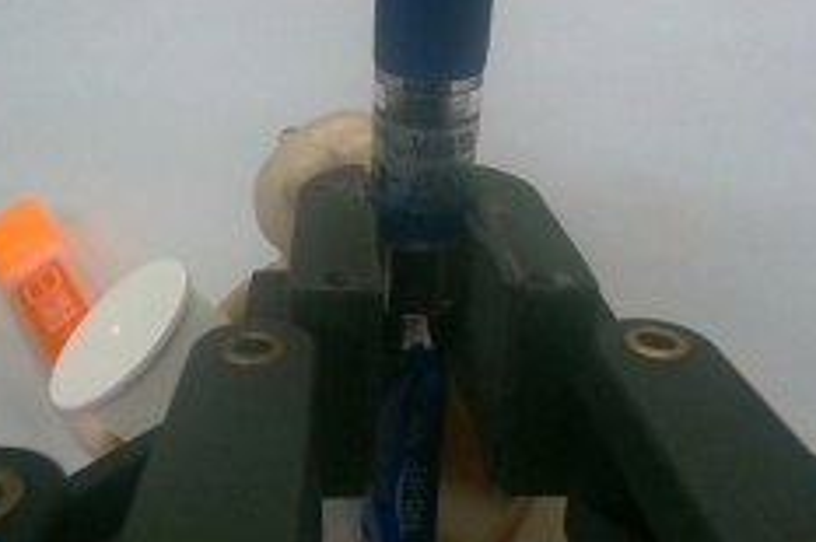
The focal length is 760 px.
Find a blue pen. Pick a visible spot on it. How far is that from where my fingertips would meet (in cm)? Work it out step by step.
Where the fingertips would meet: at (416, 281), depth ~ 11.2 cm
Blue pen: at (432, 106), depth ~ 7.4 cm
Ahead = object depth - fingertip depth = 7.4 - 11.2 = -3.8 cm
Right of the fingertips ~ -0.1 cm
Down from the fingertips ~ -1.9 cm
Distance = sqrt(ahead**2 + right**2 + down**2) = sqrt((-3.8)**2 + (-0.1)**2 + (-1.9)**2) = 4.2 cm
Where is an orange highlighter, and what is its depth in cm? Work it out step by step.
Location: (40, 277)
Edges: (10, 297), (73, 259)
Apparent size = sqrt((73 - 10)**2 + (297 - 259)**2) = 74 px
Actual size ~ 2.4 cm
Depth = focal length * actual size / apparent size = 760 * 2.4 / 74 = 24.6 cm
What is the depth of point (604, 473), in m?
0.07
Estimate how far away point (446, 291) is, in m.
0.09
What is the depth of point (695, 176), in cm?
21.7
